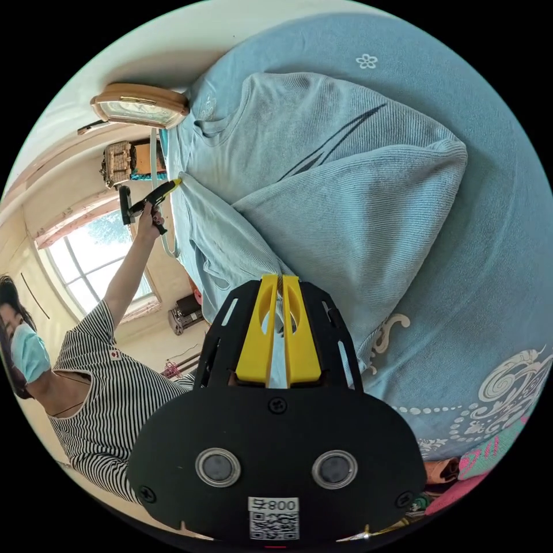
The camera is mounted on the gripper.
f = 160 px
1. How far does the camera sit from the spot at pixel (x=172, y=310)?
5.029 meters
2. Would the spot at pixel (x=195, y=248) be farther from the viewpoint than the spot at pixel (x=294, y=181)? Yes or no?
yes
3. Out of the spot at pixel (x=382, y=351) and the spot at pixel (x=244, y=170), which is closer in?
the spot at pixel (x=382, y=351)
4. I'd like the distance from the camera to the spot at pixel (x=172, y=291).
4.811 meters
